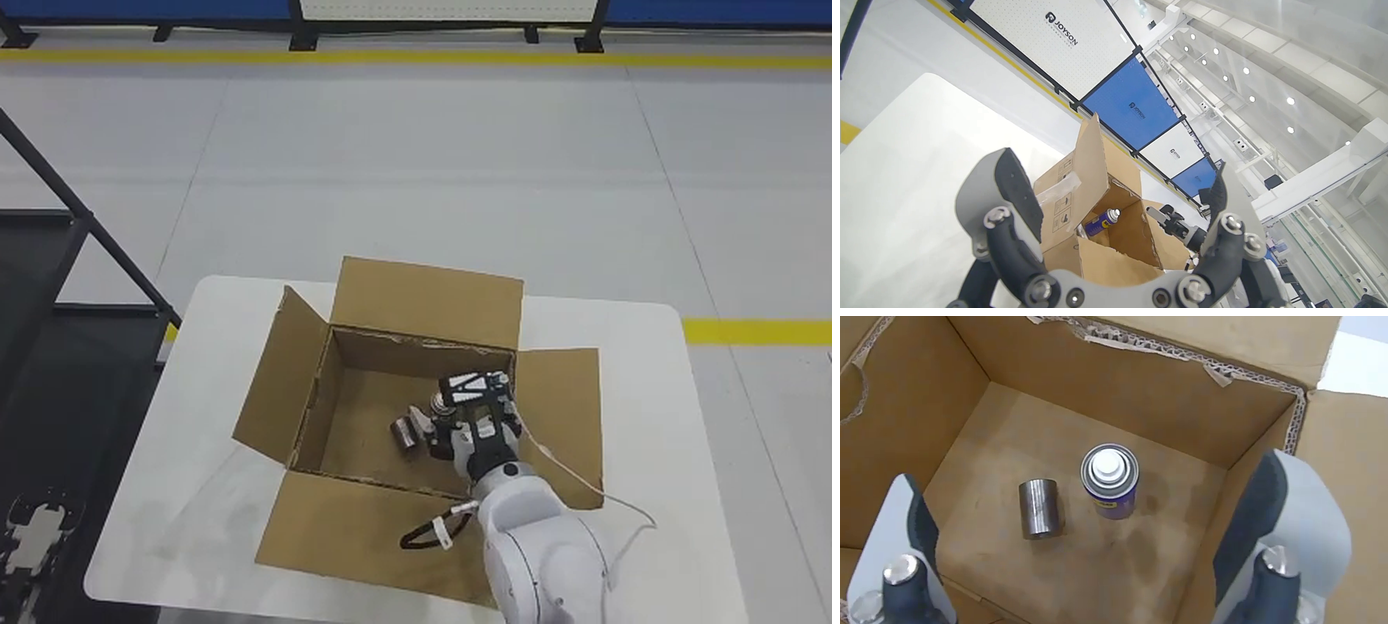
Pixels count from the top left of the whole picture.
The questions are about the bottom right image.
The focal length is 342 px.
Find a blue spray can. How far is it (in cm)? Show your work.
Location: (1109, 486)
Edge pixels: (1081, 481), (1138, 481)
Span in pixels = 1138 − 1081 = 57 px
Real span ≈ 4.1 cm
Distance = focal length × real span / span in pixels = 342 × 4.1 / 57 = 24.6 cm
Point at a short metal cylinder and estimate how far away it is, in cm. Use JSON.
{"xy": [1040, 508], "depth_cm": 31.1}
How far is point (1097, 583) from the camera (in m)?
0.322
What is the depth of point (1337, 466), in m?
0.179
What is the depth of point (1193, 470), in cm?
34.5
